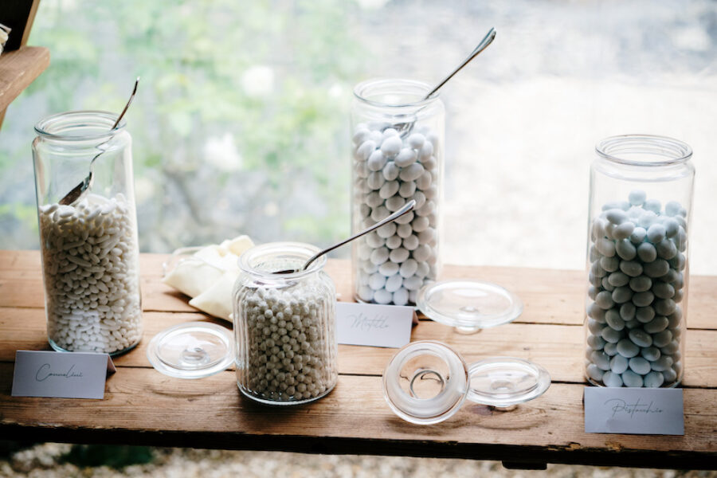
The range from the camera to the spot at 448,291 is 1351 millimetres.
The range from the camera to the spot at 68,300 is 1209 millimetres.
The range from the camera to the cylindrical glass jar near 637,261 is 1122 millimetres.
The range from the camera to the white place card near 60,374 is 1204 millimetres.
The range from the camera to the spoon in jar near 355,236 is 1151 millimetres.
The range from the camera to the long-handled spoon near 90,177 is 1207 millimetres.
